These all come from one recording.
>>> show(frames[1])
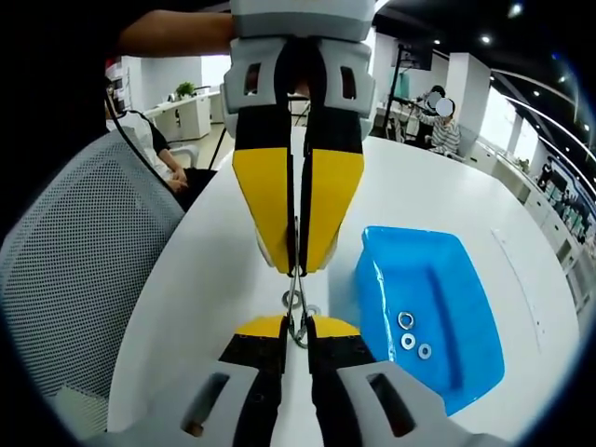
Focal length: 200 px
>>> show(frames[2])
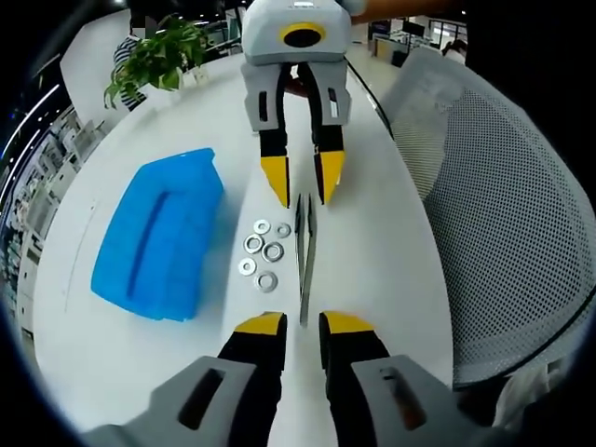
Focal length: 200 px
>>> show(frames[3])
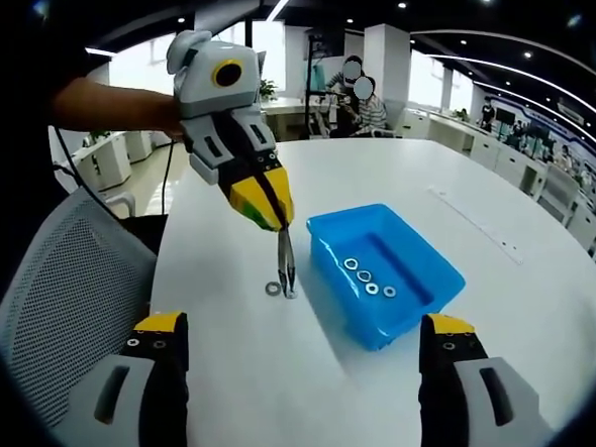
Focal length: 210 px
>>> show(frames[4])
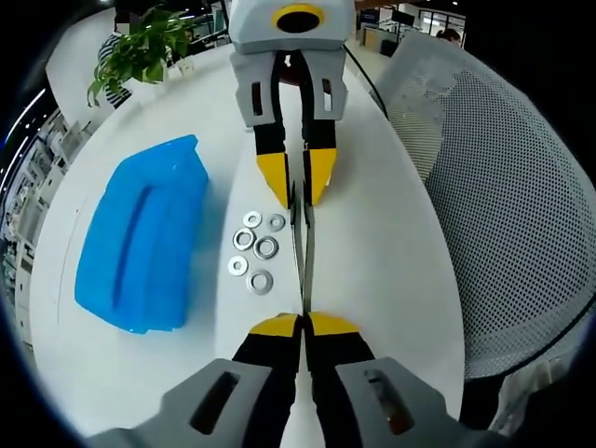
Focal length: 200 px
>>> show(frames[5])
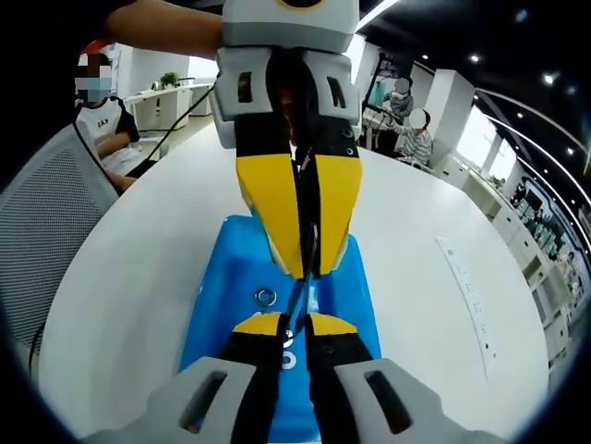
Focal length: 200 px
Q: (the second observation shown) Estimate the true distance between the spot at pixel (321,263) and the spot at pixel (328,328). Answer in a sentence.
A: I get 74 mm.
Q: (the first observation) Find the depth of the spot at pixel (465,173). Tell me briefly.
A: Close to 499 mm.
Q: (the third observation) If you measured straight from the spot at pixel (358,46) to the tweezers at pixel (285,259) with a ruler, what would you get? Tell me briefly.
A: Close to 5098 mm.
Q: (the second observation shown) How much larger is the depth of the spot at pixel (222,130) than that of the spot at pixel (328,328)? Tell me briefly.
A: Approximately 206 mm.
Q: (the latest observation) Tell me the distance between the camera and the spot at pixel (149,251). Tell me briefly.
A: Around 172 mm.
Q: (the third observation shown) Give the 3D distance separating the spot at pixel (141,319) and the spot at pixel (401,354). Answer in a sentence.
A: It comes to 310 mm.
